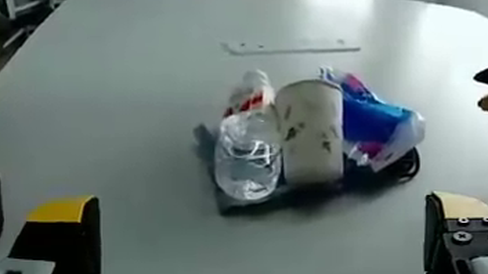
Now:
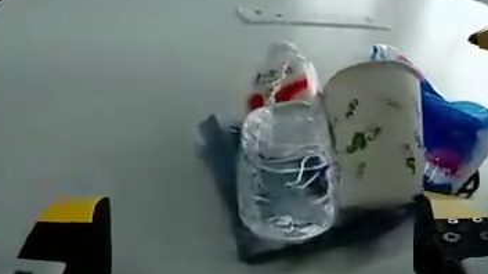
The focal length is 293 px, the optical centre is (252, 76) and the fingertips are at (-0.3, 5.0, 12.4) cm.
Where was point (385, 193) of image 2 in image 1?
[313, 168]
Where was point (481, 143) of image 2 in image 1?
[400, 134]
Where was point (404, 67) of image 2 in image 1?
[324, 83]
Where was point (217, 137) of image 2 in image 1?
[206, 138]
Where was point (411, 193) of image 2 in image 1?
[335, 170]
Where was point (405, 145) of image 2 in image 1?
[322, 134]
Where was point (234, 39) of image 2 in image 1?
[221, 68]
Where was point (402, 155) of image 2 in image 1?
[320, 140]
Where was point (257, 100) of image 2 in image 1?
[230, 111]
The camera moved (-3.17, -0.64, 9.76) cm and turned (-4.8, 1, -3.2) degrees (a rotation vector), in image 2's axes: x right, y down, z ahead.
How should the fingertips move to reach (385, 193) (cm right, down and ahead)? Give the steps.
Same point in image 1: (313, 168)
Lens distortion: too large to triangulate
Depth by eye ≈ 13.9 cm
Right of the camera ≈ 7.3 cm
Down from the camera ≈ 6.4 cm
Offset = (right, down, depth) - fingertips = (7.3, 6.4, 13.9) - (-0.3, 5.0, 12.4) = (7.6, 1.4, 1.5) cm
Between the fingers? no
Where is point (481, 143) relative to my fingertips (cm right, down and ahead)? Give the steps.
Same point in image 1: (400, 134)
Lens distortion: too large to triangulate
Depth by eye ≈ 15.7 cm
Right of the camera ≈ 16.4 cm
Down from the camera ≈ 4.8 cm
Offset = (right, down, depth) - fingertips = (16.4, 4.8, 15.7) - (-0.3, 5.0, 12.4) = (16.7, -0.2, 3.3) cm
Between the fingers? no
